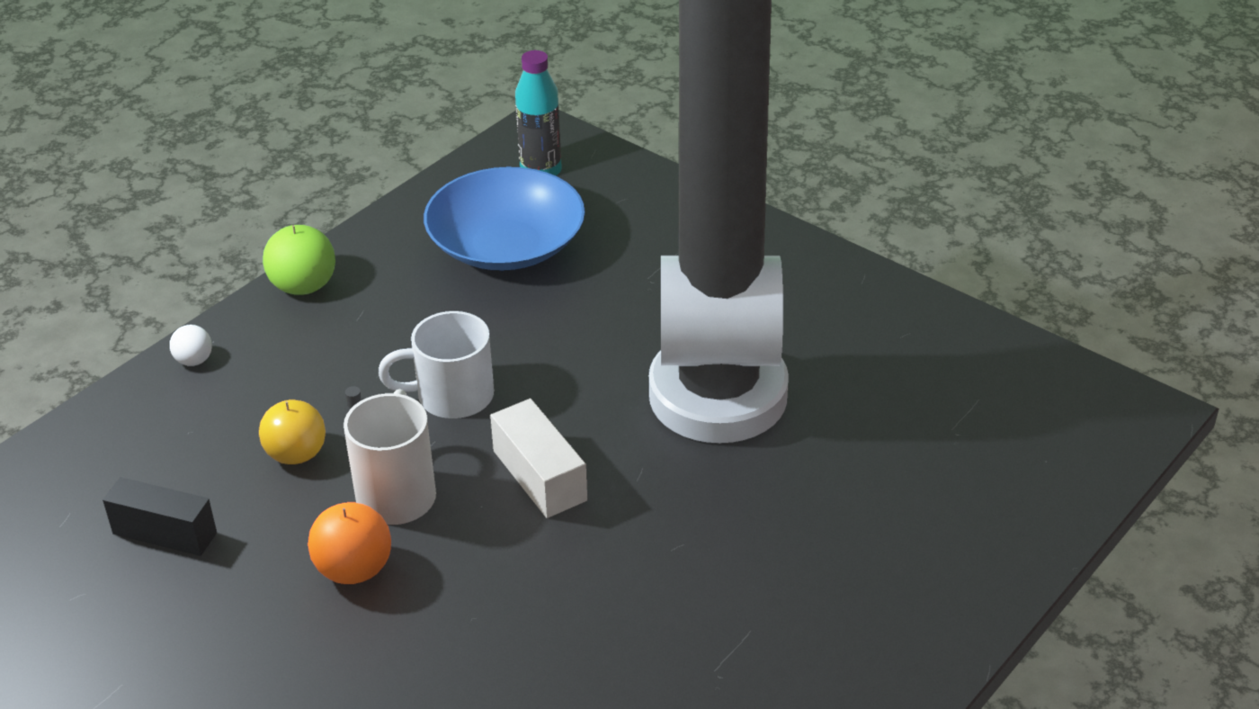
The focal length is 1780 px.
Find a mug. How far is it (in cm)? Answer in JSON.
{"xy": [448, 378], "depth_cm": 176.9}
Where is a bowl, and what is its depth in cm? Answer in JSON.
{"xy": [504, 217], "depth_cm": 205.4}
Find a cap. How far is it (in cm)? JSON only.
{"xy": [352, 396], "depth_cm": 180.6}
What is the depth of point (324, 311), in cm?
193.6
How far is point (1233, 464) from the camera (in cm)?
271.6
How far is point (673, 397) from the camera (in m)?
1.772
